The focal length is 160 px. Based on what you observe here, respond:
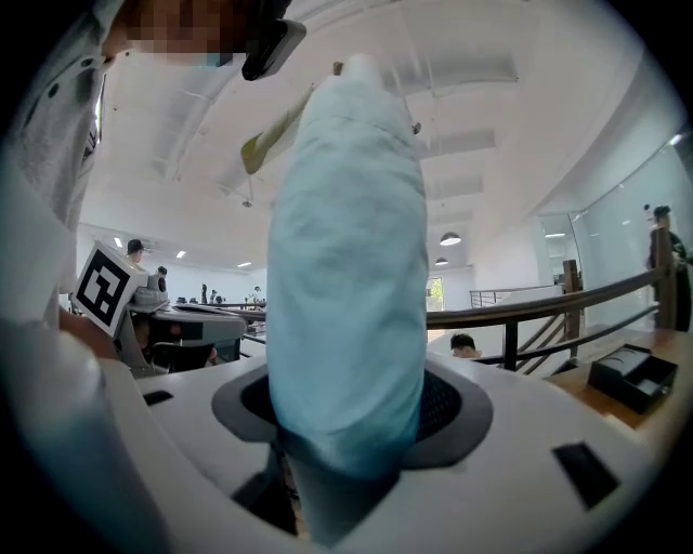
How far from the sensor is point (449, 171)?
2.967m

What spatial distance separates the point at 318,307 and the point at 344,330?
0.040ft

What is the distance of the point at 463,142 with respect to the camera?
7.224 feet

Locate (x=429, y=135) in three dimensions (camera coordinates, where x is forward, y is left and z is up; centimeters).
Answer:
(223.6, -147.6, 248.3)

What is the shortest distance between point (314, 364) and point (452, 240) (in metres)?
4.470

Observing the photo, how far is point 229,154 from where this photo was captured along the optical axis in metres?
2.268

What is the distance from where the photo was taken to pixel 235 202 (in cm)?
351.7

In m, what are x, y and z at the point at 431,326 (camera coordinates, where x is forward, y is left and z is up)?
(0.649, -0.367, -0.230)

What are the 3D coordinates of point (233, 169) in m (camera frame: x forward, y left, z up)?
(2.645, 2.361, 2.168)

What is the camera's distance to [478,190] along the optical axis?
3368mm

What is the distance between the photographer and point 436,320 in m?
0.640

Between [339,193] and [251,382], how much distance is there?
0.302ft

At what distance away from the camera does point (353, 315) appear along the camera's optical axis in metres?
0.055

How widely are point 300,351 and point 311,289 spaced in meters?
0.024

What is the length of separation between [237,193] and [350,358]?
4.598m

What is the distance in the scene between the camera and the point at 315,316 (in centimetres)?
5.7

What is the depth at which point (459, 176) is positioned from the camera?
3.062 m

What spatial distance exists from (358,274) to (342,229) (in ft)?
0.058

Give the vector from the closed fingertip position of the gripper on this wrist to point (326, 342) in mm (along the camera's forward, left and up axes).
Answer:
(-52, 0, 29)

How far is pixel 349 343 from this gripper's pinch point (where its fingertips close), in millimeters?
60
